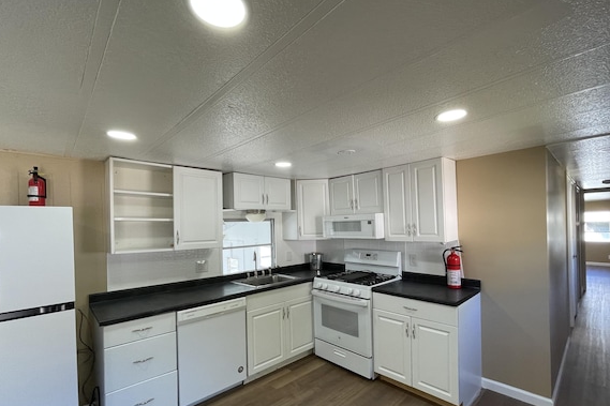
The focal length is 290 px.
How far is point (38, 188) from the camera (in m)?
2.232
